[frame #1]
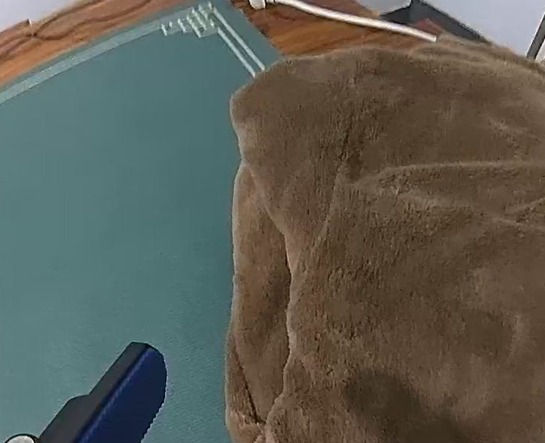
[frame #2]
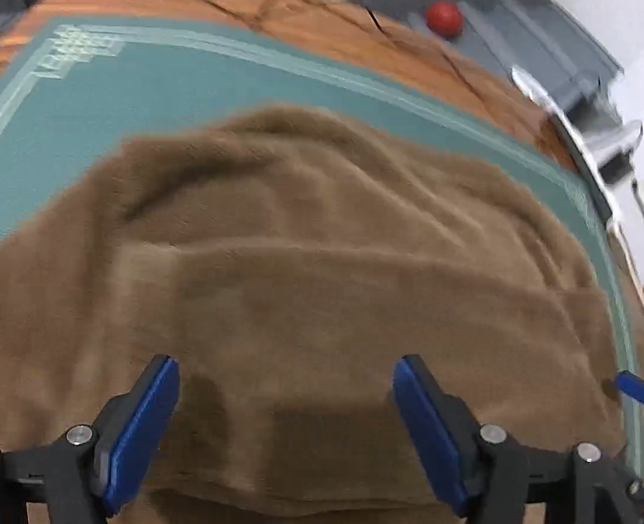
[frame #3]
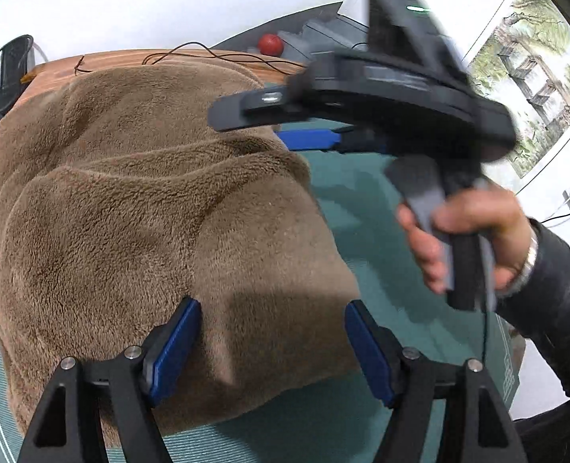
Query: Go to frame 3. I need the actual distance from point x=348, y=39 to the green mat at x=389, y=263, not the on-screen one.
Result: 197.1 cm
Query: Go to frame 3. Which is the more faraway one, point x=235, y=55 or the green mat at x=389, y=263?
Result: Point x=235, y=55
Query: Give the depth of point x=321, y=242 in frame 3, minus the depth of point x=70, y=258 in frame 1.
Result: -24.8 cm
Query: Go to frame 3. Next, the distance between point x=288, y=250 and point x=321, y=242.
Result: 2.2 cm
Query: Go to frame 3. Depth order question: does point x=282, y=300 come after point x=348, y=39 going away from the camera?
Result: No
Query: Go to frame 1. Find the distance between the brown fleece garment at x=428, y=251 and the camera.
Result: 20.8 cm
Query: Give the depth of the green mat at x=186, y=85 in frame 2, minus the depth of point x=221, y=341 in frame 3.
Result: 15.3 cm
